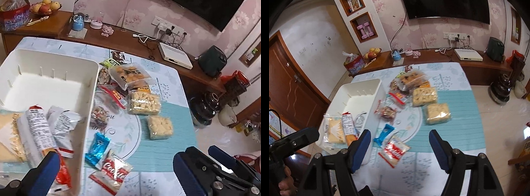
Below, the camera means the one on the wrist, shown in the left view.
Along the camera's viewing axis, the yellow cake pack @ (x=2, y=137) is 233 millimeters out.
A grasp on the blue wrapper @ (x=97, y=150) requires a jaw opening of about 37 millimeters.
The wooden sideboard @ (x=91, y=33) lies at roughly 1112 millimeters from the camera.
